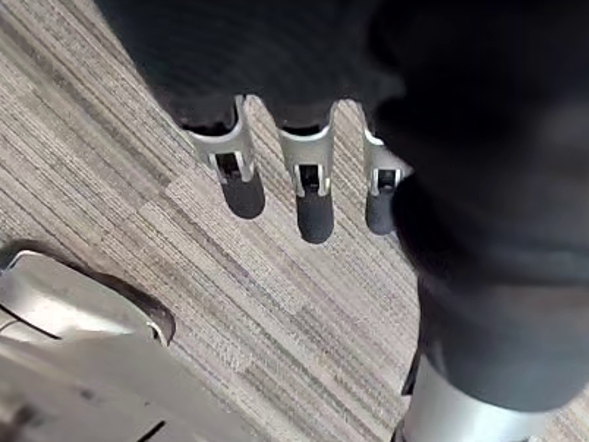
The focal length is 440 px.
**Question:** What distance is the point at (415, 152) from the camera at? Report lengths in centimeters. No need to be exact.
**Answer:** 7 cm

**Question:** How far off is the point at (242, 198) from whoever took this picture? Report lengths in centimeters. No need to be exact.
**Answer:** 19 cm

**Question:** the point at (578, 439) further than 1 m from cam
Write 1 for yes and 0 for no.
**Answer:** 0

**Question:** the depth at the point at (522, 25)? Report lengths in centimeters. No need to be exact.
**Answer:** 5 cm

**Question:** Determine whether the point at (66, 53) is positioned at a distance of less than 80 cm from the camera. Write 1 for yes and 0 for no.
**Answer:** 1

